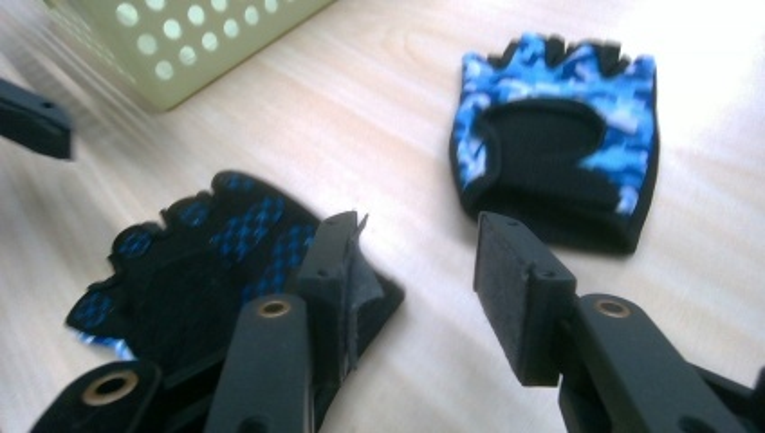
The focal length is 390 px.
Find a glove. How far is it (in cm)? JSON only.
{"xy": [553, 148], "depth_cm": 16.1}
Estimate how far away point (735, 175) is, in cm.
15.6
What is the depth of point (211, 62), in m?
0.226
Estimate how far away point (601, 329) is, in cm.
6.2
